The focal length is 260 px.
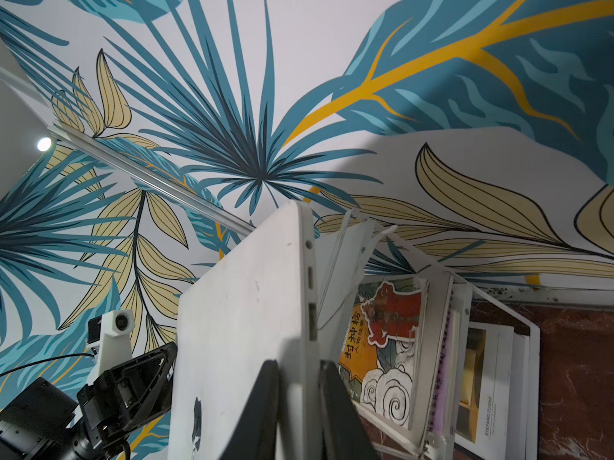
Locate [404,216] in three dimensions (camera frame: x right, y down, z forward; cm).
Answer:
(15.7, -2.1, 42.7)

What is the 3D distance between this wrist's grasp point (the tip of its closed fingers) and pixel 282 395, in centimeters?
1.8

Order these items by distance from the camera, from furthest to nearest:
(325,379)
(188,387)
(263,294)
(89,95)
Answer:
(89,95)
(188,387)
(263,294)
(325,379)

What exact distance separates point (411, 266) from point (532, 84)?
1.384ft

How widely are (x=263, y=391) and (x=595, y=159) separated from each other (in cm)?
32.9

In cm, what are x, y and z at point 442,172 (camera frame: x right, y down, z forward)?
(16.2, -6.5, 31.7)

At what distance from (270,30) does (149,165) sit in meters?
0.554

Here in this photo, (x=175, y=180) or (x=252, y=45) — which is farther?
(x=175, y=180)

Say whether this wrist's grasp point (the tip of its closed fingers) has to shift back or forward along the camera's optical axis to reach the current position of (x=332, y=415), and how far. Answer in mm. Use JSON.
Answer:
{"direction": "back", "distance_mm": 33}

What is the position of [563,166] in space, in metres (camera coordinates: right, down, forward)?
(0.244, -0.056, 0.255)

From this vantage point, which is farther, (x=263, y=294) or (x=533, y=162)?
(x=533, y=162)

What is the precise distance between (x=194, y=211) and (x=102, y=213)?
0.218m

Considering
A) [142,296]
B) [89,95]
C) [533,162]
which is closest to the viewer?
[533,162]

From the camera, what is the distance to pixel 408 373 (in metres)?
0.327

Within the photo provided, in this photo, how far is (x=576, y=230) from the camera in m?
0.317

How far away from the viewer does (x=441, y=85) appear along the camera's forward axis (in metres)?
0.231

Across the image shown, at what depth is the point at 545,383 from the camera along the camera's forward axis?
1.263 feet

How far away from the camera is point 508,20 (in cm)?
17.9

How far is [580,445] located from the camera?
33.5cm

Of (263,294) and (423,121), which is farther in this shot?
(423,121)

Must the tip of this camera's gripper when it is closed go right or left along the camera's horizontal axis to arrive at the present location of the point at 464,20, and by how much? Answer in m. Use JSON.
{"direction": "right", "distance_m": 0.116}

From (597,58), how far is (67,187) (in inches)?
35.45

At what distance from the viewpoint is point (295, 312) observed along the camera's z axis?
0.287ft

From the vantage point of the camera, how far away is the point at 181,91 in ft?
1.204

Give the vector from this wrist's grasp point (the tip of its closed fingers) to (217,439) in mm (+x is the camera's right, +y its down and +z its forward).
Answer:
(-47, 59, 47)

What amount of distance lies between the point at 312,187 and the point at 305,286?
1.259ft

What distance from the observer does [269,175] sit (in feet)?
1.582
